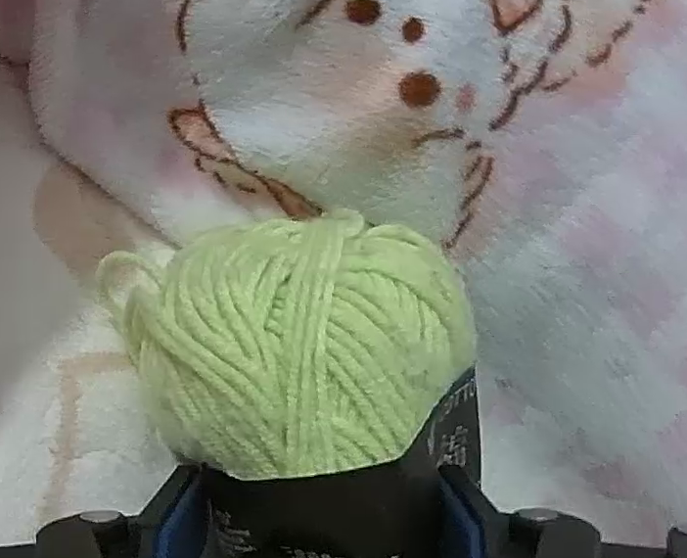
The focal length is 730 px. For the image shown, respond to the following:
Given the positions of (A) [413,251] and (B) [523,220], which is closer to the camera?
(A) [413,251]

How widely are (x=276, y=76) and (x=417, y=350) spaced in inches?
3.08

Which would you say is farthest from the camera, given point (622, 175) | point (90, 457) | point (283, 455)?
point (622, 175)

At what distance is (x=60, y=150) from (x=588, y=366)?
0.154 m

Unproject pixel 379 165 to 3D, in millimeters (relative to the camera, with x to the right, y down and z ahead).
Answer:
(8, -26, 170)

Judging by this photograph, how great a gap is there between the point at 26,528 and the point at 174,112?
107 mm

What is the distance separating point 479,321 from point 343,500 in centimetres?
8.6

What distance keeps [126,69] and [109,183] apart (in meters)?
0.031

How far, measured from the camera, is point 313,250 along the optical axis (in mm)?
134

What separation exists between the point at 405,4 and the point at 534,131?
0.045 meters

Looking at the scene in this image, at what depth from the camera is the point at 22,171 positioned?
0.176 m

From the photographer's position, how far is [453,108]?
16.6cm

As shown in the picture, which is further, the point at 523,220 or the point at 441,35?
the point at 523,220

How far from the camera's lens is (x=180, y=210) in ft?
0.618

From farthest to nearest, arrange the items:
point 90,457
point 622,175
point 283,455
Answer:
point 622,175 > point 90,457 > point 283,455

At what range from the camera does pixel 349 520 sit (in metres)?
0.120

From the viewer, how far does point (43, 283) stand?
0.551ft

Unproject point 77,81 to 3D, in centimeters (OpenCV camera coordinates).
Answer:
(-6.6, -5.0, 17.2)

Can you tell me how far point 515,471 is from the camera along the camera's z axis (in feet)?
0.694

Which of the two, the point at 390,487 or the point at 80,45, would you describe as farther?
the point at 80,45

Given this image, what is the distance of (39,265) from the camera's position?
0.169 m

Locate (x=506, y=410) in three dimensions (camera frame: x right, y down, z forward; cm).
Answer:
(4.7, 3.7, 20.5)

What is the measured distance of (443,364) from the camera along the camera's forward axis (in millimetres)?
132
